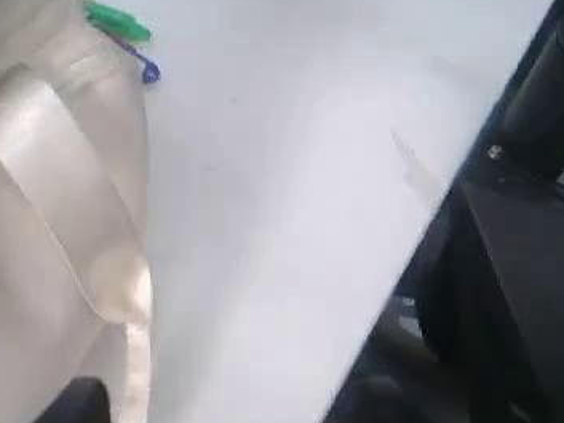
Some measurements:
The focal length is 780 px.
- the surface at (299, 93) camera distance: 22 in
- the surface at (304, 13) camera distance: 24 in
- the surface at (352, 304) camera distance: 18 in
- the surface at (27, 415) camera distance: 12 in
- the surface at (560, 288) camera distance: 20 in
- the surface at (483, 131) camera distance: 22 in
